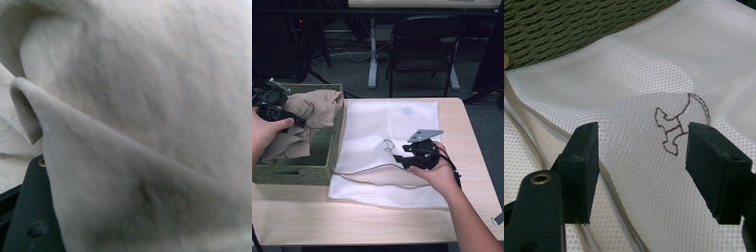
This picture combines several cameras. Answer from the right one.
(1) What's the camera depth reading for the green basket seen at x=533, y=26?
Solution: 10.0 inches.
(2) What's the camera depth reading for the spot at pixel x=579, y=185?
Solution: 2.9 inches.
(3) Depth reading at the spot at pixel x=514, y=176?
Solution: 8.5 inches.
